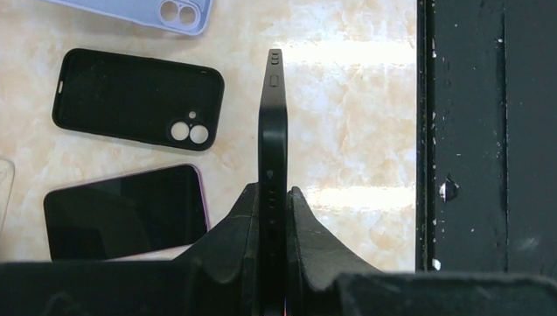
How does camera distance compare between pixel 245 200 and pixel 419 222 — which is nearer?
pixel 245 200

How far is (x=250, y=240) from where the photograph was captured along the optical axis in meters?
0.093

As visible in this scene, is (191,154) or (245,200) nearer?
(245,200)

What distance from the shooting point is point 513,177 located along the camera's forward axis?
1.073 ft

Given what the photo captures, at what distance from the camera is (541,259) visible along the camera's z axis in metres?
0.323

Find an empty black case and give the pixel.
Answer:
(138, 99)

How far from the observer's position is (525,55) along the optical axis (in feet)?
1.085

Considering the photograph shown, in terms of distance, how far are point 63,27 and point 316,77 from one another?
0.245 m

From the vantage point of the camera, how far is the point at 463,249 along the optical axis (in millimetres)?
329

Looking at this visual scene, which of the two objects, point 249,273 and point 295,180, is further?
point 295,180

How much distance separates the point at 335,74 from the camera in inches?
13.45

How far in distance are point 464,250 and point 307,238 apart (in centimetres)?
28.8

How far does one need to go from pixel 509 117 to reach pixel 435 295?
354mm

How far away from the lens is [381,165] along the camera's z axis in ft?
1.108

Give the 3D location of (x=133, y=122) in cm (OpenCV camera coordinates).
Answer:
(-13.2, -3.3, 34.0)

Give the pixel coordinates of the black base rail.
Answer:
(498, 103)

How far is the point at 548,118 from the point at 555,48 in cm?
6.3

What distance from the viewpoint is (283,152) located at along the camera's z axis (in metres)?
0.097

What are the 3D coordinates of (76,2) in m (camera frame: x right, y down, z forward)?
(-0.150, -0.116, 0.272)
